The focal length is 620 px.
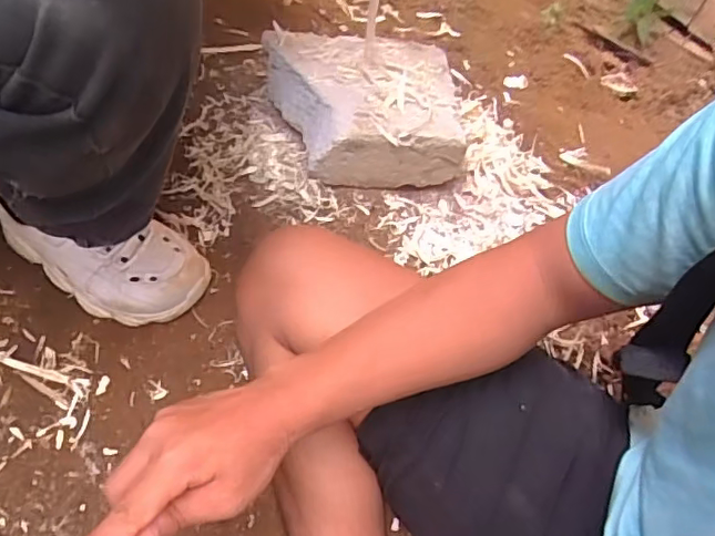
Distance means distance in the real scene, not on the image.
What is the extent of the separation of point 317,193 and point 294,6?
41.1 centimetres

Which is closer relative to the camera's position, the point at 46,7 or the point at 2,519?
the point at 46,7

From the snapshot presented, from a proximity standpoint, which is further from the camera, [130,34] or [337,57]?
[337,57]

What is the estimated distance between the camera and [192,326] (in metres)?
0.638

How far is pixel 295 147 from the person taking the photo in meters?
0.735

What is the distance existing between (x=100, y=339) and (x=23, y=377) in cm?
8.4

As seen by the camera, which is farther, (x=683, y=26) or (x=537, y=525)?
(x=683, y=26)

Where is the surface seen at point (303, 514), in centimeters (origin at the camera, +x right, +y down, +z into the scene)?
(-4.2, 18.9, 47.4)

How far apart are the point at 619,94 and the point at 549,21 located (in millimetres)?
194

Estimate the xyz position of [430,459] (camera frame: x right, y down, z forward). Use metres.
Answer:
(0.052, 0.138, 0.453)

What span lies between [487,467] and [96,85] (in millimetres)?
361

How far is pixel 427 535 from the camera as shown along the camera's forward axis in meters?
0.461

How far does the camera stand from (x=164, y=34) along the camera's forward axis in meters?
0.339

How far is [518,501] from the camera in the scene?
450 millimetres

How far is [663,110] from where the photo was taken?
1073mm

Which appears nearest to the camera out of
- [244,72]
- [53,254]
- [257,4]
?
[53,254]

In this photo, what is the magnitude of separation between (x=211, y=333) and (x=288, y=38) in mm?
364

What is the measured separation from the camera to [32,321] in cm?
65.0

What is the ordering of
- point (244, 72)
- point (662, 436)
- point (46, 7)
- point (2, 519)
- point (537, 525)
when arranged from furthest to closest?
point (244, 72) > point (2, 519) > point (537, 525) > point (662, 436) > point (46, 7)

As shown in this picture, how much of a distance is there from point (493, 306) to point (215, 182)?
41.9 centimetres

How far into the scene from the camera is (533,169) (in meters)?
0.773

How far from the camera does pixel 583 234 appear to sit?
408 mm

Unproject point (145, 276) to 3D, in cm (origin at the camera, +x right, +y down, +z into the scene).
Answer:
(-21.5, 0.8, 61.6)
